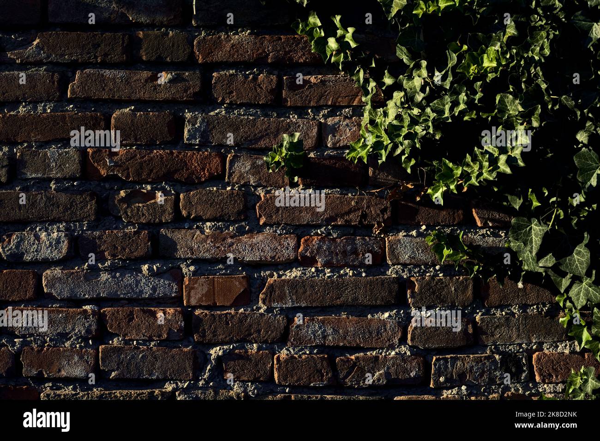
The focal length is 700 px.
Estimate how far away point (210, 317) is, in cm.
116.6
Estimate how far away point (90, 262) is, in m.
1.17
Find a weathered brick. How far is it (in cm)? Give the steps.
Position in the image: (228, 245)
Endpoints: (159, 243), (296, 249)
Apparent size = √((296 - 159)² + (249 - 243)²) = 137 px
True size ≈ 23.0 cm
Depth = focal length · true size / apparent size = 700 · 23.0 / 137 = 117.5 cm
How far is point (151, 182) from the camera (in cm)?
117.6
